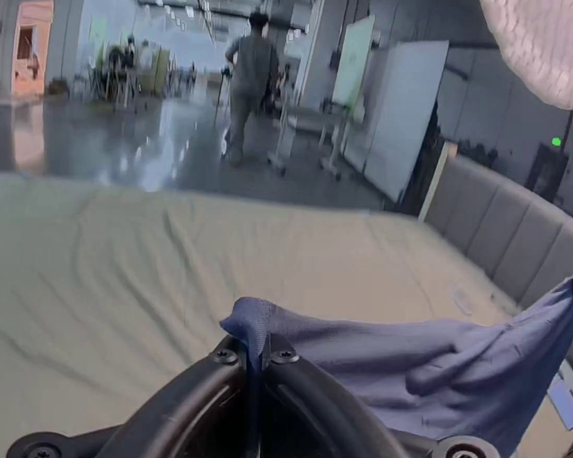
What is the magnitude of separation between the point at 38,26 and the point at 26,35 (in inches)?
14.80

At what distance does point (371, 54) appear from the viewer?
12.374 ft

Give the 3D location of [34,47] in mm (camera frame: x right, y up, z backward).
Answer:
(-5537, 4008, -4097)

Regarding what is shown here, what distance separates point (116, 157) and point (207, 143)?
1.340 meters

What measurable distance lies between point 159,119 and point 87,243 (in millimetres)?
4476

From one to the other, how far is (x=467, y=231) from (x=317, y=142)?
466.1 centimetres

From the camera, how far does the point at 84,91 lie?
15.657ft

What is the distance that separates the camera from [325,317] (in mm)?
653

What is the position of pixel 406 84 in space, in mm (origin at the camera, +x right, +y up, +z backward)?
(1395, 1595, -2948)

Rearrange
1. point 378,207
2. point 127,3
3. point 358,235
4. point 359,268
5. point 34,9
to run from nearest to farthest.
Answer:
point 359,268, point 358,235, point 378,207, point 34,9, point 127,3

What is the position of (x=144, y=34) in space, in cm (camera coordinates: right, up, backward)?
(-327.0, 457.3, -543.1)

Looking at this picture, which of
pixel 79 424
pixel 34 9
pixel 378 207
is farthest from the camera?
pixel 34 9

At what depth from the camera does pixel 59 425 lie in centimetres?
27.4

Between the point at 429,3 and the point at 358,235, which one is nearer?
the point at 358,235

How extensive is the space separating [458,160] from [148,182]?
88.44 inches

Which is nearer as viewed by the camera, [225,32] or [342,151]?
[342,151]

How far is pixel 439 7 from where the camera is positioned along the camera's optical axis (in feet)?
18.915

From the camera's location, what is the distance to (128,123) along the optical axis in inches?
149.42

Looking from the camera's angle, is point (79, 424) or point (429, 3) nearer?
point (79, 424)

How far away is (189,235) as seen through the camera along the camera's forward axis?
0.796 metres

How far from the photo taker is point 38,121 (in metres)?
3.105

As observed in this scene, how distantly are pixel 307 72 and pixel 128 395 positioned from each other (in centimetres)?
616.8

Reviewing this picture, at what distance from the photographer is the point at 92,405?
32.6cm
